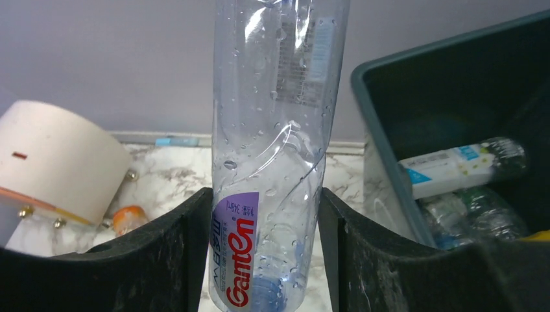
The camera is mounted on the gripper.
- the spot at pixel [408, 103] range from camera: 331 mm
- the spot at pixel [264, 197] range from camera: 120 mm
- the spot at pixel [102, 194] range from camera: 578 mm
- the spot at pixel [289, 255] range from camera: 128 mm
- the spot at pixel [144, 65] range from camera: 537 mm
